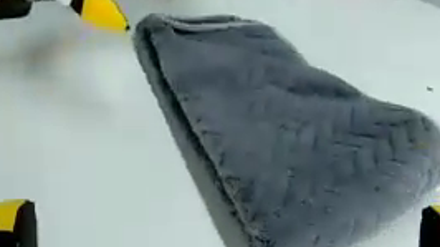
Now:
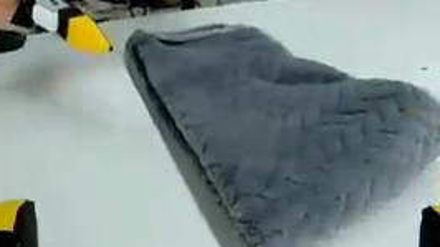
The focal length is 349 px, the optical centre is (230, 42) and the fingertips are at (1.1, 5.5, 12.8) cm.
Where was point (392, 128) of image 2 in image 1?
[401, 158]
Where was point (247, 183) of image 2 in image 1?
[264, 201]
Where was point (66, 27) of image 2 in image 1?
[81, 2]
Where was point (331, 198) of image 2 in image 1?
[342, 222]
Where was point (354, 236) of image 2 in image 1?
out of view
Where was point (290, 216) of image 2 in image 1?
[303, 237]
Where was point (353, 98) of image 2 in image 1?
[366, 120]
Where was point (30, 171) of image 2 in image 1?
[32, 152]
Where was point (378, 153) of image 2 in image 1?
[387, 182]
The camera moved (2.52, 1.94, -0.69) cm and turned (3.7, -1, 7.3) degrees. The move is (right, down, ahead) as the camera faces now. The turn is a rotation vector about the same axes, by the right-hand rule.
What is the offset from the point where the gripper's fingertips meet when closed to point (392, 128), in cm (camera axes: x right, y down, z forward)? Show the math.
Same point in image 1: (401, 158)
Lens distortion: too large to triangulate
Estimated depth ~ 21.1 cm
Right of the camera ~ 10.8 cm
Down from the camera ~ 5.7 cm
From the fingertips = (right, down, depth) - fingertips = (10.8, 5.7, 21.1) - (1.1, 5.5, 12.8) = (9.7, 0.2, 8.3) cm
Between the fingers? no
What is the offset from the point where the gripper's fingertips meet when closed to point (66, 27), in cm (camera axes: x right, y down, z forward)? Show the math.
Same point in image 1: (81, 2)
Lens distortion: too large to triangulate
Estimated depth ~ 30.9 cm
Right of the camera ~ -15.8 cm
Down from the camera ~ -1.5 cm
From the fingertips = (right, down, depth) - fingertips = (-15.8, -1.5, 30.9) - (1.1, 5.5, 12.8) = (-16.9, -7.0, 18.1) cm
Between the fingers? no
